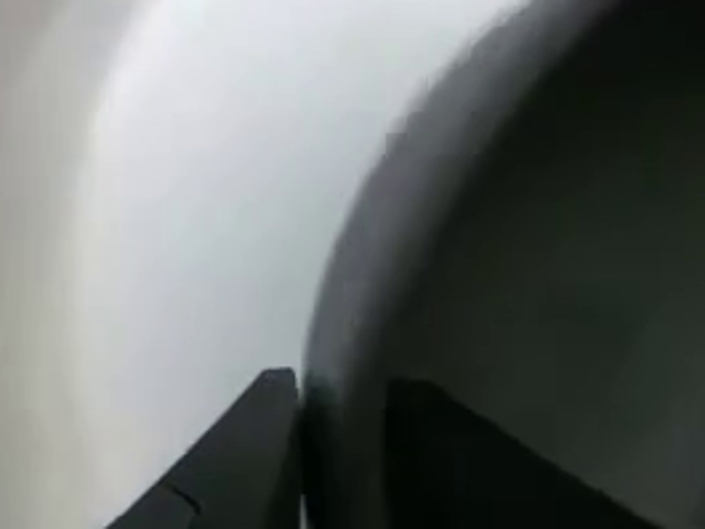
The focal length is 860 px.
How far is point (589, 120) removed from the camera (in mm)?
129

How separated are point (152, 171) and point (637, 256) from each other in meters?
0.078

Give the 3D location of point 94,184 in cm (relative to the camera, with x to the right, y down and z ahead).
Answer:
(-4.3, -1.3, 13.9)

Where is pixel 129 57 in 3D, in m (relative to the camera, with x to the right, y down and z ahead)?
(-0.036, -0.033, 0.136)

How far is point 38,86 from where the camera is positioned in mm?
133

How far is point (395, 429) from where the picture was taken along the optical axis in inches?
3.75

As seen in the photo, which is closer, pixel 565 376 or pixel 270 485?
pixel 270 485

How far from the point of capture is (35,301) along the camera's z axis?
146 mm

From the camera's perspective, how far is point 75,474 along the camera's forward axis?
16.0 cm

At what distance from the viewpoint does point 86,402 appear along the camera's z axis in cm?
15.8

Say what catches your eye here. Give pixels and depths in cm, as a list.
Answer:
- plate (99, 118): 13.6 cm

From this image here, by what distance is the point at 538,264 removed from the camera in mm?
134

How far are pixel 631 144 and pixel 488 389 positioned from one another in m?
0.042

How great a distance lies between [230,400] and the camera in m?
0.166

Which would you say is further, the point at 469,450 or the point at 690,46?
the point at 690,46

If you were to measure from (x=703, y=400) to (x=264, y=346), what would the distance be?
2.89 inches

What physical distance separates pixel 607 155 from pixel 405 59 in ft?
0.128

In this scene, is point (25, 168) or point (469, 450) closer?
point (469, 450)
